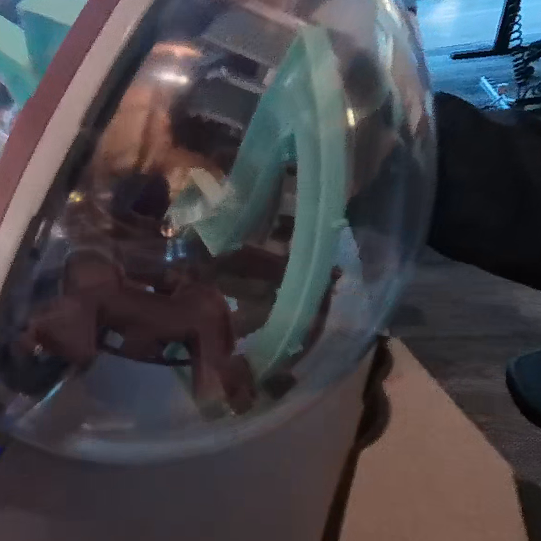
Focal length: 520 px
Input: Depth of the maze ball seen at [147, 128] from the viewer (millimetres)? Reply in plain English.
Output: 96 millimeters.
Input: I'm trying to tell which is farther from the camera, the spot at pixel [464, 71] or the spot at pixel [0, 538]. Reply in plain English.
Output: It would be the spot at pixel [464, 71].
Input: Which lies at a shorter distance from the camera: the spot at pixel [121, 524] or the spot at pixel [258, 131]? Reply in plain English.
Output: It's the spot at pixel [258, 131].
